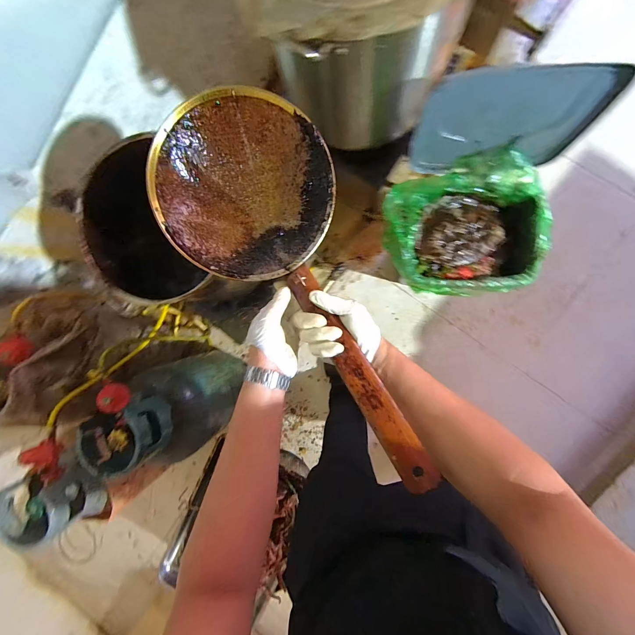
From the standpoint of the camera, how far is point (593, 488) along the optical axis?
1046 mm

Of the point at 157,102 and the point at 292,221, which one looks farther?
the point at 157,102

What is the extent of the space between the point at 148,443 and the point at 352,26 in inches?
38.34

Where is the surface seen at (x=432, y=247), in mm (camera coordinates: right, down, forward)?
(329, -201, 826)

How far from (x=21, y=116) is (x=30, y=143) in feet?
0.221

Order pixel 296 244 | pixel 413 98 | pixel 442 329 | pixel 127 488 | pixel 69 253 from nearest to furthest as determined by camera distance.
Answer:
pixel 296 244, pixel 413 98, pixel 127 488, pixel 69 253, pixel 442 329

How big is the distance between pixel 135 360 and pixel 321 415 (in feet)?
2.537

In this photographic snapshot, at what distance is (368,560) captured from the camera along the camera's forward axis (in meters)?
0.509

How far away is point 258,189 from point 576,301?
4.174 feet

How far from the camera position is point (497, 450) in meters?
0.314

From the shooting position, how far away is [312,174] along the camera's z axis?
45.8cm

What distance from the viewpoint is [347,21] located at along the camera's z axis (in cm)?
45.1

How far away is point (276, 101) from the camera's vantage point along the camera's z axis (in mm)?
428

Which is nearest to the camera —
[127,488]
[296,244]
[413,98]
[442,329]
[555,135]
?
[296,244]

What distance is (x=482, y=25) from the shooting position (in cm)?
95.7

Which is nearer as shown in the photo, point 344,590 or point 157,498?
point 344,590

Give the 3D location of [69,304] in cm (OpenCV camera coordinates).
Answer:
(-84.0, -4.5, 97.3)

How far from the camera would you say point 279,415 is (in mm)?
390

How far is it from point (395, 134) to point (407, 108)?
7.5 centimetres

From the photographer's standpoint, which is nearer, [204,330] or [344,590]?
[344,590]

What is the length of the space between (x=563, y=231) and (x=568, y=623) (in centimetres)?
132.4

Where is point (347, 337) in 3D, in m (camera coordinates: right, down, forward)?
(0.042, 0.028, 0.402)

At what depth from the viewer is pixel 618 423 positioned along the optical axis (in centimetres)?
102.4
